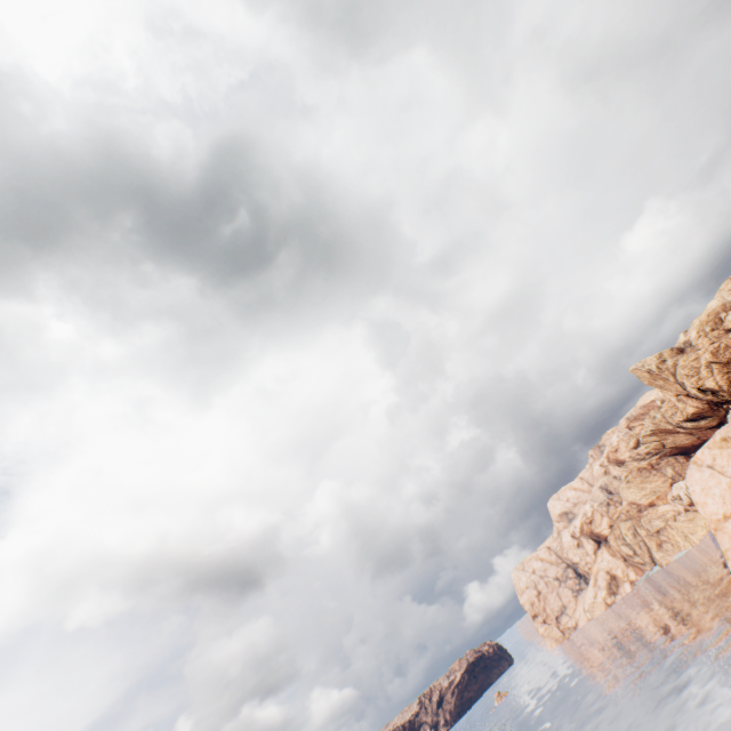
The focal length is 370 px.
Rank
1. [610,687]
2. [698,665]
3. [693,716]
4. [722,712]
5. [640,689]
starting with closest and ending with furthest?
[722,712] < [693,716] < [698,665] < [640,689] < [610,687]

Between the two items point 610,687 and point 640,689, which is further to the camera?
point 610,687

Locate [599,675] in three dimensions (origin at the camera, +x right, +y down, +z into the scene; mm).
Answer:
(50965, 67663, 79750)

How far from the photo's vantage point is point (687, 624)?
6856 cm

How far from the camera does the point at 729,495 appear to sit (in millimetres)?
38562

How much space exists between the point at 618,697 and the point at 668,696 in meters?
15.6

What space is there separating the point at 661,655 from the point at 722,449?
52.3 m

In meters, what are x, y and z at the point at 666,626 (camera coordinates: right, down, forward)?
(61.76, 53.55, 75.00)

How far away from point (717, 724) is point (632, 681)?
3107 cm

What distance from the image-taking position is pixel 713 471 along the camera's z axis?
1587 inches

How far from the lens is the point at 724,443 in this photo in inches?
1535

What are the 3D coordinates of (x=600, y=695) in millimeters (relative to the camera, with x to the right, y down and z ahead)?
(45395, 63729, 70688)

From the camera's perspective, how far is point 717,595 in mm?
69188

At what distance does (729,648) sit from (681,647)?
14.1 m

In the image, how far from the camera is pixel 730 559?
125 feet

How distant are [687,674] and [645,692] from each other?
8.44 m

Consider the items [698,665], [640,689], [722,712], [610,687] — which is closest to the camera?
[722,712]

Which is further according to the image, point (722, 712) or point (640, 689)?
point (640, 689)

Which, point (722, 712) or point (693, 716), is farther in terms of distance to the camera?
point (693, 716)

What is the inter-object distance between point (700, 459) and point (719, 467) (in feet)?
7.35

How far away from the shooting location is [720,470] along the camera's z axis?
3959cm

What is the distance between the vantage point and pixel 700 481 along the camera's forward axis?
41.7m

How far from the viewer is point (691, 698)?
48.2 meters
